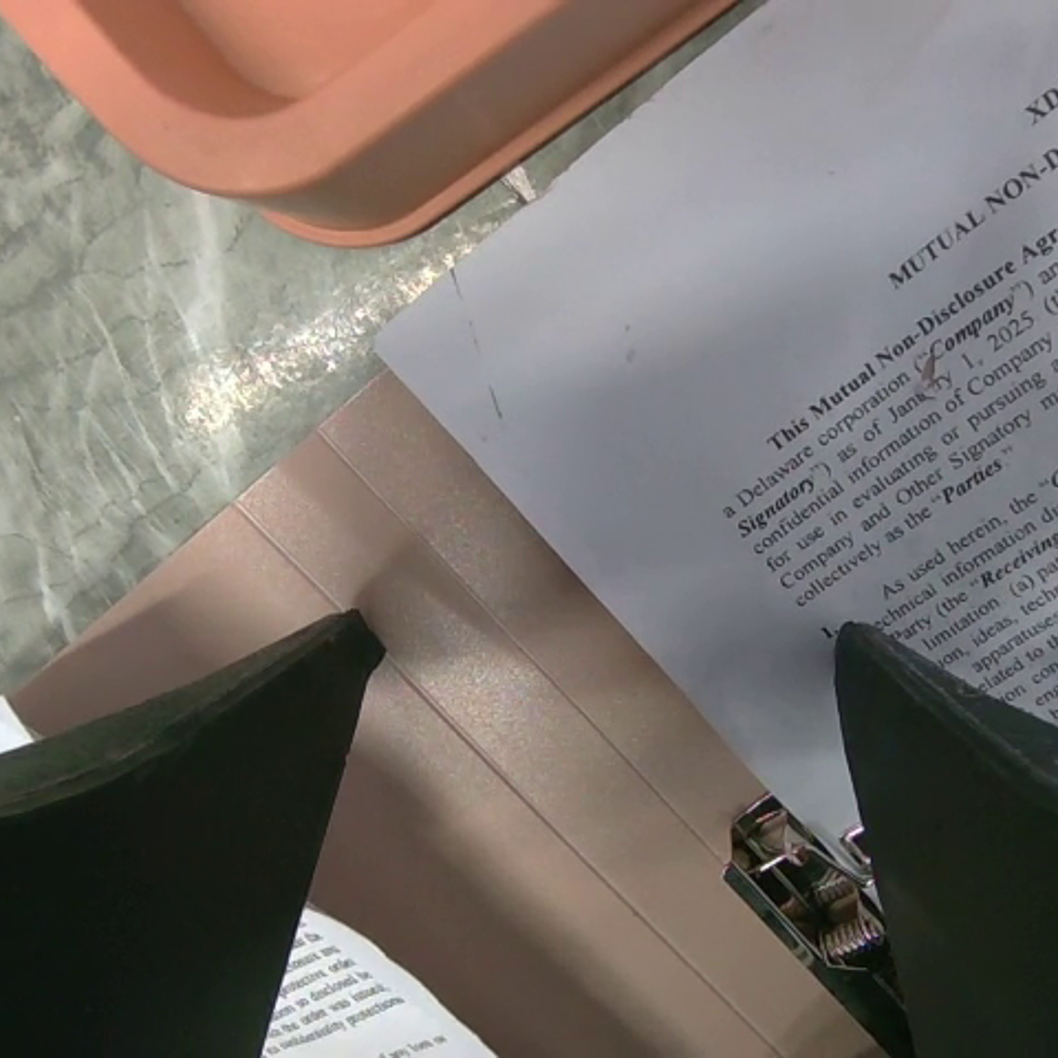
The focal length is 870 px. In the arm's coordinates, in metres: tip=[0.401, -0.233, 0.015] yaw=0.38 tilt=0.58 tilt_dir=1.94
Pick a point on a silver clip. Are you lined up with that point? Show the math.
Silver clip: at (810, 893)
Spot straight below the gripper: (595, 632)
Offset right in the image ≈ 0.041 m
Offset up in the image ≈ -0.053 m
Image right, in the arm's axes = (cos(yaw), sin(yaw)) = (cos(0.38), sin(0.38)) = (0.929, 0.371)
Image up, in the arm's axes = (-sin(yaw), cos(yaw)) = (-0.371, 0.929)
Move = offset right × image right + offset up × image up = 0.041 × (0.929, 0.371) + (-0.053) × (-0.371, 0.929) = (0.058, -0.034) m
Target = tip + move = (0.401, -0.233) + (0.058, -0.034) = (0.459, -0.267) m
Length of the move = √(0.058² + (-0.034)²) = 0.067 m
Lined up (within 0.02 m)? 0.067 ≥ 0.02, so no
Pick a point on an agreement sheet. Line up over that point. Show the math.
Agreement sheet: at (986, 331)
Spot straight below the gripper: (595, 632)
Offset right in the image ≈ 0.061 m
Offset up in the image ≈ 0.052 m
Image right, in the arm's axes = (cos(yaw), sin(yaw)) = (cos(0.38), sin(0.38)) = (0.929, 0.371)
Image up, in the arm's axes = (-sin(yaw), cos(yaw)) = (-0.371, 0.929)
Move = offset right × image right + offset up × image up = 0.061 × (0.929, 0.371) + 0.052 × (-0.371, 0.929) = (0.037, 0.071) m
Target = tip + move = (0.401, -0.233) + (0.037, 0.071) = (0.438, -0.162) m
Length of the move = √(0.037² + 0.071²) = 0.080 m
Lined up before the move (within 0.02 m)? 0.080 ≥ 0.02, so no
